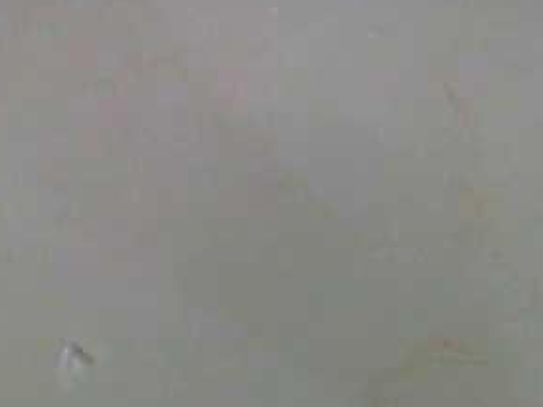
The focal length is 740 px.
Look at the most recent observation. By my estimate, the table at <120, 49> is 9.7 cm from the camera.
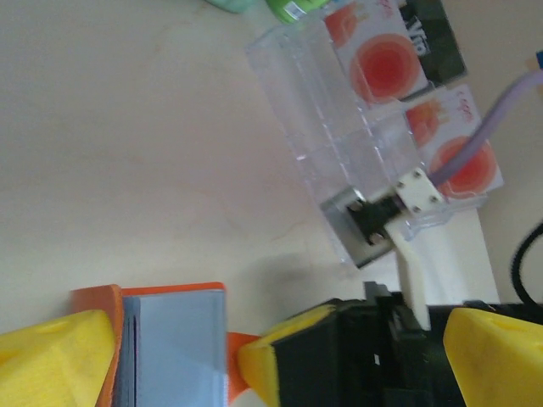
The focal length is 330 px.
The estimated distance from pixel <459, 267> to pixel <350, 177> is 29.8 cm.
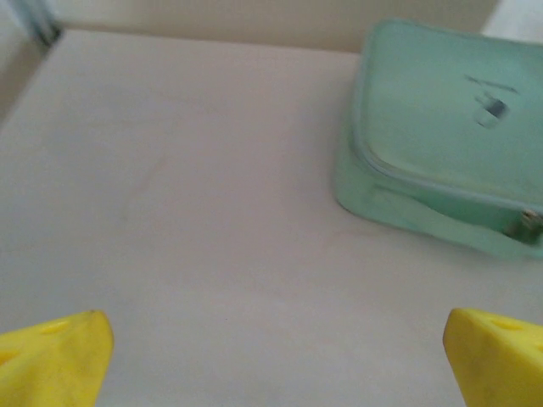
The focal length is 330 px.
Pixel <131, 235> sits 33.1 cm from the camera.
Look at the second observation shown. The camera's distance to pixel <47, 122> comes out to 16.2 cm.
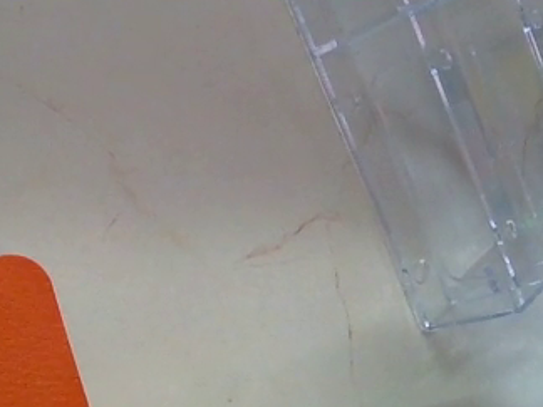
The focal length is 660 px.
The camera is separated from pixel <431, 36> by 22.7 cm.
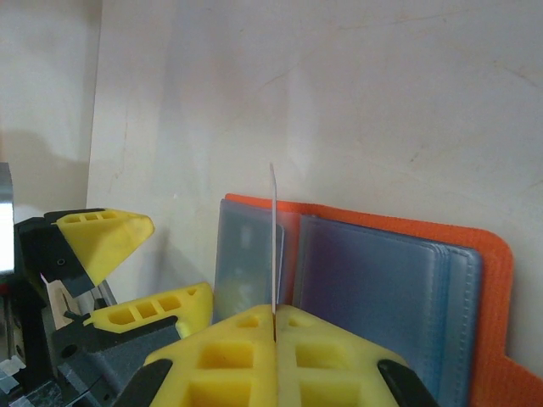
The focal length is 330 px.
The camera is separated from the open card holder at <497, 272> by 8.7 cm.
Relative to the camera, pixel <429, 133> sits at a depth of 10.4 cm.
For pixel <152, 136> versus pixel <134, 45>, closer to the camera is pixel <152, 136>.
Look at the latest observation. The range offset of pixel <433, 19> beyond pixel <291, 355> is 3.7 cm.
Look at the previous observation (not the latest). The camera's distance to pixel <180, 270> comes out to 15.6 cm.
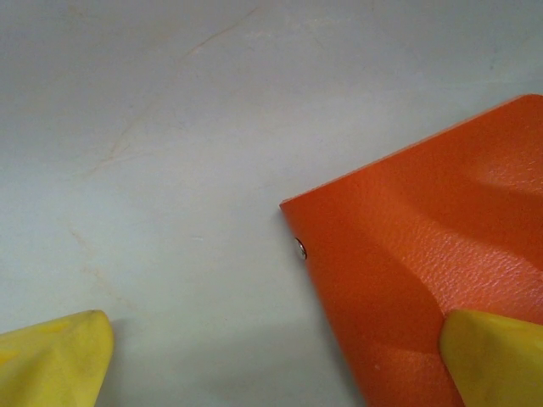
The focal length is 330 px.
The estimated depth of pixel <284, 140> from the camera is 10.2 cm.
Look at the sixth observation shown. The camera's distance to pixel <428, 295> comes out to 9.0 cm.
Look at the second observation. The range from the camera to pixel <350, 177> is 29.3 cm.
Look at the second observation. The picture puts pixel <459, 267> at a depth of 47.9 cm.
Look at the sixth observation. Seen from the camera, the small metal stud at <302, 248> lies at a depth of 10.0 cm.
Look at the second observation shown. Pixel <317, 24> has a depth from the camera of 27.5 cm.
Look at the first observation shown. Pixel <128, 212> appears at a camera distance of 9.7 cm.
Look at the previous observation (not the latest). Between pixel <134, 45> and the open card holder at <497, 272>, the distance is 39.3 cm.
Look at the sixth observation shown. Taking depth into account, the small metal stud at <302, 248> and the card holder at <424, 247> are 3.4 cm apart.
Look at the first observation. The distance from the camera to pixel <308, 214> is 9.8 cm.
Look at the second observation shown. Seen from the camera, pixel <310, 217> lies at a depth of 27.6 cm.
